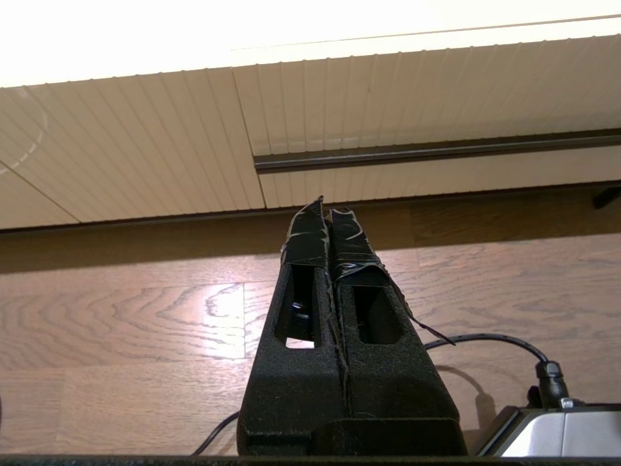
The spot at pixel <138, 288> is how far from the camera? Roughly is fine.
Somewhere near 74 cm.
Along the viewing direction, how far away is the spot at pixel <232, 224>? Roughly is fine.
Close to 77 cm.
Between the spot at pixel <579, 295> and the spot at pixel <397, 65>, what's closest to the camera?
The spot at pixel <397, 65> sits closer.
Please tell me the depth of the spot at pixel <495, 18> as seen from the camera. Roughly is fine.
It's roughly 40 cm from the lens.
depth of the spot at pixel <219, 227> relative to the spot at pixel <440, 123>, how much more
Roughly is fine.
Looks like 27 cm.
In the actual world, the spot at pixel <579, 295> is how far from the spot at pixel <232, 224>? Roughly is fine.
It comes to 60 cm.
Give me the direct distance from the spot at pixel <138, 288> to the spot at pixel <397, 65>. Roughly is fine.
Around 57 cm, point to point.
